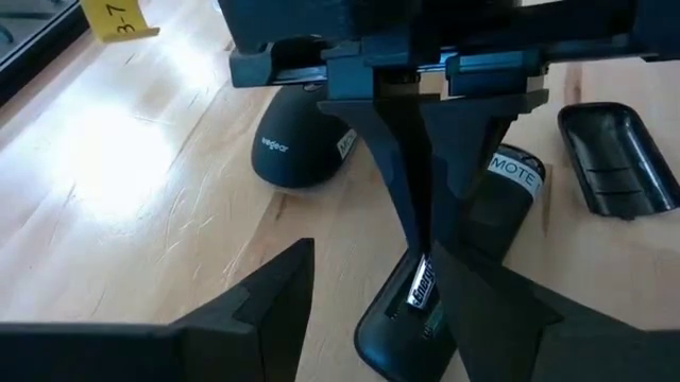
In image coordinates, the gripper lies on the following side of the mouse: right.
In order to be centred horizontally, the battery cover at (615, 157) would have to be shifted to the left.
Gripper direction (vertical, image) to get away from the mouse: down.
